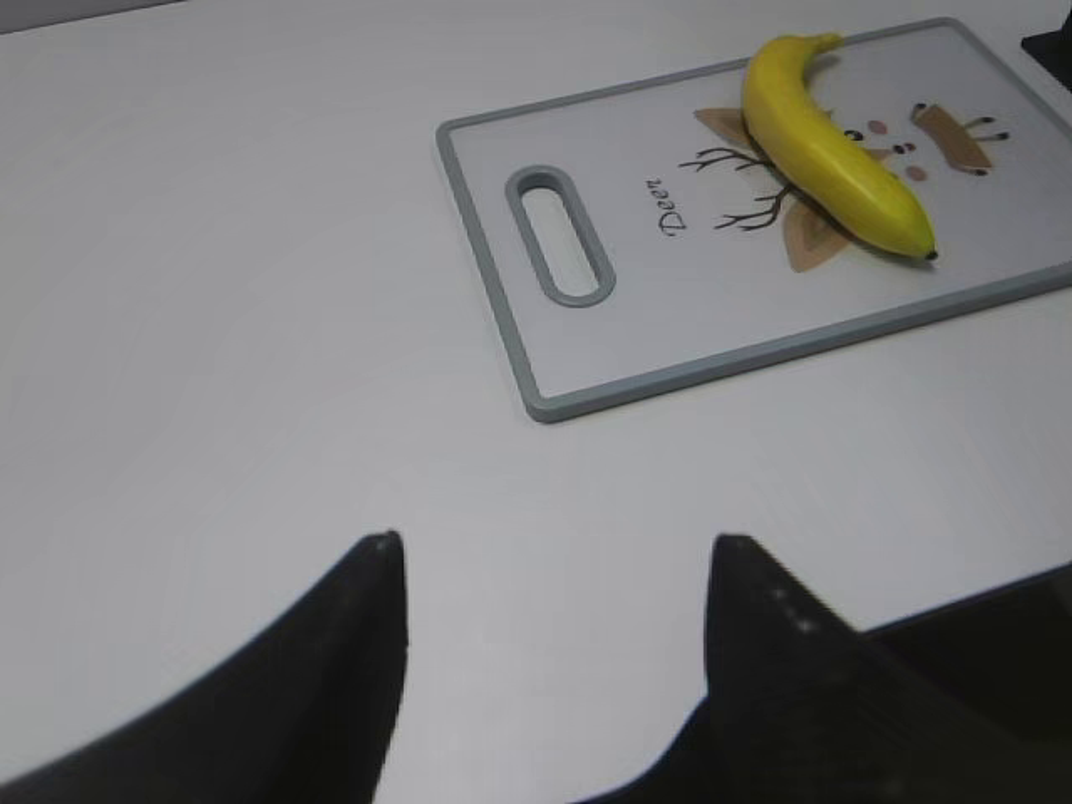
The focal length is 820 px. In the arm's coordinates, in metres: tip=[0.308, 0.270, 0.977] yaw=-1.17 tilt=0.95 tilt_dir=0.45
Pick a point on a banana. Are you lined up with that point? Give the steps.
Banana: at (806, 146)
Going straight down, the gripper lands at: (583, 787)
Gap right in the image ≈ 0.125 m
Gap up in the image ≈ 0.309 m
Image right, in the arm's axes = (cos(yaw), sin(yaw)) = (cos(-1.17), sin(-1.17)) = (0.390, -0.921)
Image up, in the arm's axes = (-sin(yaw), cos(yaw)) = (0.921, 0.390)
Move = gap right · image right + gap up · image up = 0.125 · (0.390, -0.921) + 0.309 · (0.921, 0.390) = (0.333, 0.005) m
Target = tip + move = (0.308, 0.270) + (0.333, 0.005) = (0.641, 0.275) m
Distance to move = √(0.333² + 0.005²) = 0.333 m
Lined up (within 0.02 m)? 0.333 ≥ 0.02, so no
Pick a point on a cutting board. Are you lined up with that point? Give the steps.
Cutting board: at (721, 277)
Going straight down, the gripper lands at: (583, 787)
Gap right in the image ≈ 0.077 m
Gap up in the image ≈ 0.242 m
Image right, in the arm's axes = (cos(yaw), sin(yaw)) = (cos(-1.17), sin(-1.17)) = (0.390, -0.921)
Image up, in the arm's axes = (-sin(yaw), cos(yaw)) = (0.921, 0.390)
Move = gap right · image right + gap up · image up = 0.077 · (0.390, -0.921) + 0.242 · (0.921, 0.390) = (0.253, 0.023) m
Target = tip + move = (0.308, 0.270) + (0.253, 0.023) = (0.561, 0.293) m
Distance to move = √(0.253² + 0.023²) = 0.254 m
Lined up (within 0.02 m)? 0.254 ≥ 0.02, so no
